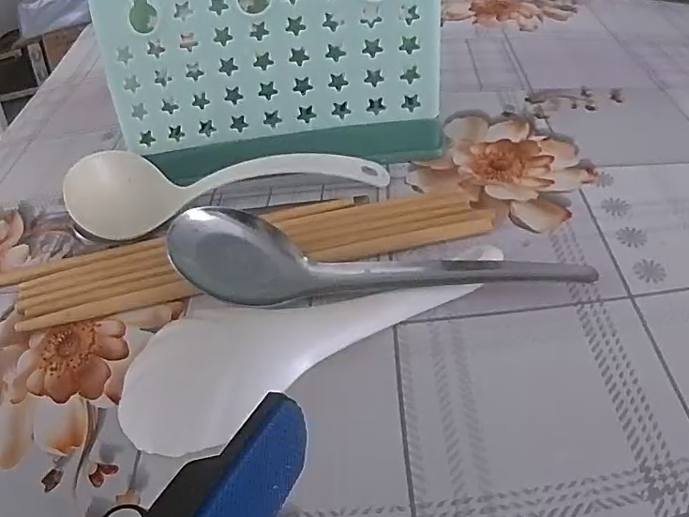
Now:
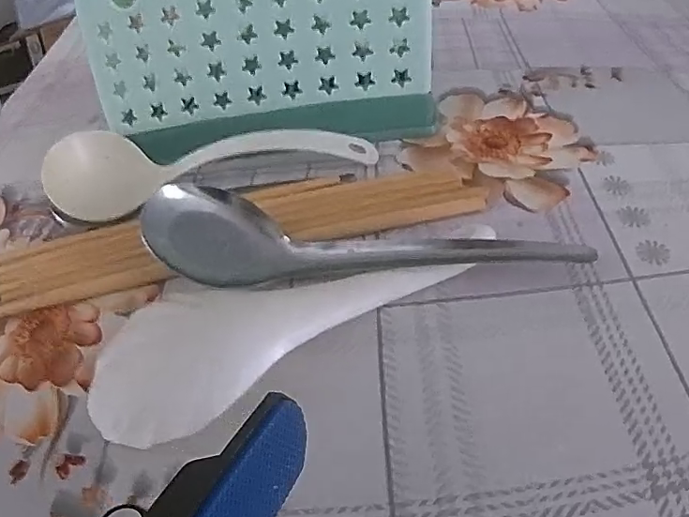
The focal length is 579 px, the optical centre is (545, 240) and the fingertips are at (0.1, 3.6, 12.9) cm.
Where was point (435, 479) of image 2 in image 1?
[451, 482]
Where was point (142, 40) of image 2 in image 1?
[160, 65]
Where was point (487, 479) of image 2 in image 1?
[499, 482]
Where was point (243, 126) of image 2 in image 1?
[259, 148]
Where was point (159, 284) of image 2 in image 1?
[183, 301]
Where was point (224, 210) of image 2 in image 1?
[247, 232]
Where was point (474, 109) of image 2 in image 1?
[479, 131]
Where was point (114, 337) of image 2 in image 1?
[141, 352]
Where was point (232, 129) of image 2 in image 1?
[249, 152]
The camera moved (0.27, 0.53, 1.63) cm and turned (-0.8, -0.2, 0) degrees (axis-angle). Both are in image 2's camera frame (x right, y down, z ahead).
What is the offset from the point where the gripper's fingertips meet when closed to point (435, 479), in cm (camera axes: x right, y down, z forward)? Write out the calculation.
Match in image 1: (451, 482)
Lens distortion: large, but it mostly cancels out here
Corrected for the turn = (451, 482) rotated by (0.8, 0.2, 0) degrees = (454, 472)
Shift in x = 454 - 435 = 19 px
Pixels from centre = 454 - 545 = -91 px
Depth = (focal length * move right - pixels from centre * move ahead) / shift = (579 * 0.27 - (-91) * 1.63) / 19 = (156.33 - (-148.33)) / 19 = 304.66 / 19 = 16.0 cm
Right of the camera: about -3.3 cm
Down from the camera: about 7.1 cm
From the fingertips = (right, down, depth) - fingertips = (-3.3, 7.1, 16.0) - (0.1, 3.6, 12.9) = (-3.4, 3.5, 3.1) cm
If I closed now, would that point be between the fingertips? no
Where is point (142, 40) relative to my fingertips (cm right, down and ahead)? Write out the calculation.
Match in image 1: (160, 65)
Lens distortion: too large to triangulate
Depth by eye: about 22.0 cm
Right of the camera: about -19.8 cm
Down from the camera: about -9.8 cm
From the fingertips = (right, down, depth) - fingertips = (-19.8, -9.8, 22.0) - (0.1, 3.6, 12.9) = (-19.9, -13.4, 9.1) cm
If I closed now, would that point be between the fingertips? no
